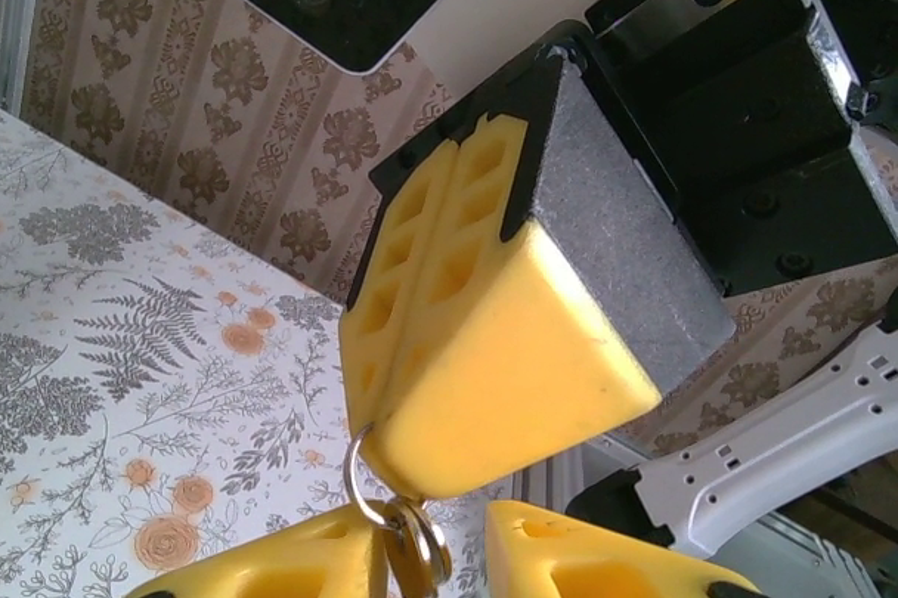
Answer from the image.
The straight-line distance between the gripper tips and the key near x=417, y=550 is 11 mm.
